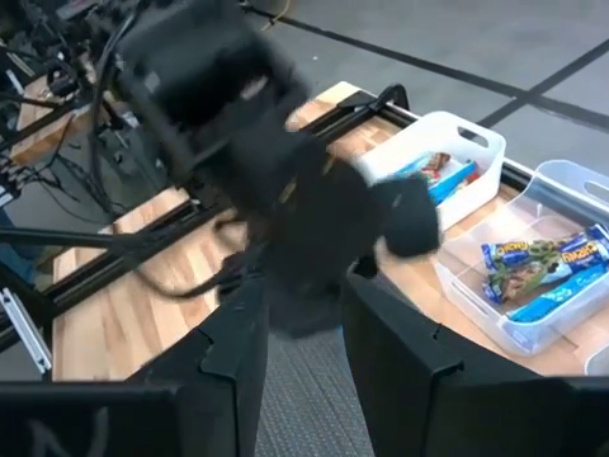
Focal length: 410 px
depth of the spot at (561, 85) ... 2.03 metres.
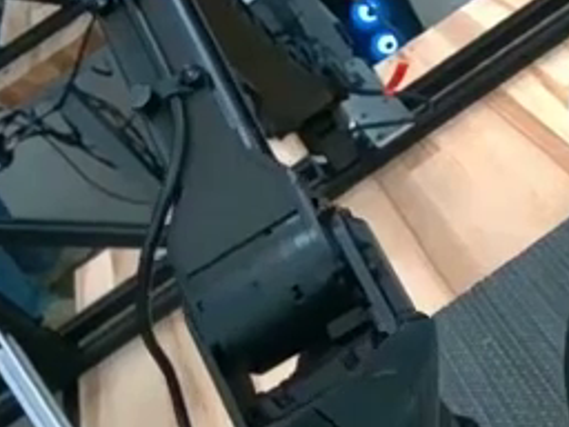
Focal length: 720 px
depth of the spot at (292, 90) ... 0.67 metres.
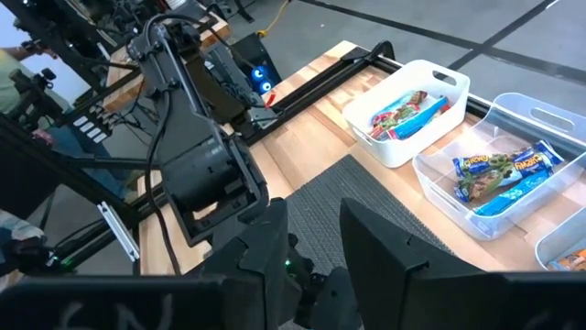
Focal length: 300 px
depth of the spot at (316, 304) ... 0.29 metres.
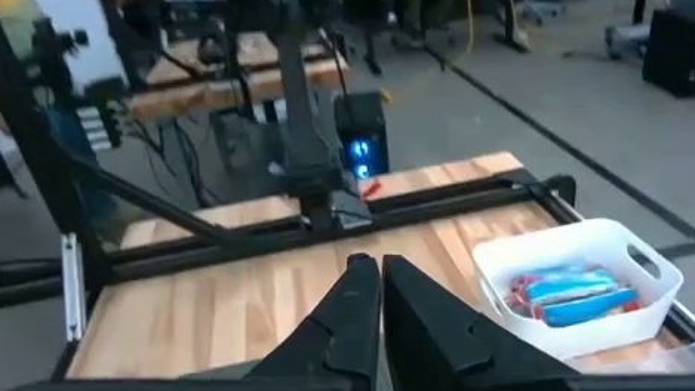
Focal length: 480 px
depth of the spot at (489, 65) ... 4.27 metres.
